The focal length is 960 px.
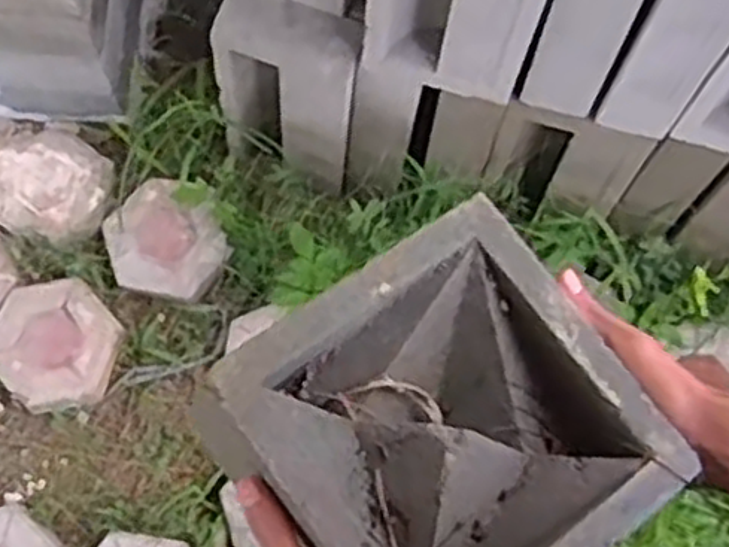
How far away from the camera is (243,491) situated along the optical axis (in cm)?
49.0

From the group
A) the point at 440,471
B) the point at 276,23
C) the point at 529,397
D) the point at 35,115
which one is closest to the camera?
the point at 440,471

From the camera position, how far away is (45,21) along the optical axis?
4.593 ft

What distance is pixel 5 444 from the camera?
1.45m

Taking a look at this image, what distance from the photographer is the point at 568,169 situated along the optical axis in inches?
55.17

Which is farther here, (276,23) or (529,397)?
(276,23)

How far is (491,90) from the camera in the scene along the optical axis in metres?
1.25

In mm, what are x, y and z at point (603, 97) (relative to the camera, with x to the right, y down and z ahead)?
(293, -216, 1218)

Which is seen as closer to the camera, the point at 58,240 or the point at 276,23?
the point at 276,23

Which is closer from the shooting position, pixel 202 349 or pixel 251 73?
pixel 251 73

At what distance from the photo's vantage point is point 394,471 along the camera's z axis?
52.0cm

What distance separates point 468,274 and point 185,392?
100.6cm

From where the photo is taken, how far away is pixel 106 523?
4.640 feet

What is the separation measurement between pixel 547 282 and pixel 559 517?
0.13 m

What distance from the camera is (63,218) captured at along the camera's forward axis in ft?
5.03

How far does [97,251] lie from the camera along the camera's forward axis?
152.0cm

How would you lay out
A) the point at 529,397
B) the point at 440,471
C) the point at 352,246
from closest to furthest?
the point at 440,471 < the point at 529,397 < the point at 352,246

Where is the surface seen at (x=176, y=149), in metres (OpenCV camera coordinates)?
(-0.307, -0.201, 1.562)

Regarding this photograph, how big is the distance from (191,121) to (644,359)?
1.07 meters

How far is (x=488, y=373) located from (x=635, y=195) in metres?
0.91

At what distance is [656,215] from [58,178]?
3.053 ft

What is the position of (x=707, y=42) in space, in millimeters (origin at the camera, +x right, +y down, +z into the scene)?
(366, -246, 1065)

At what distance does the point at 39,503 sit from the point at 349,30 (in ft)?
2.73
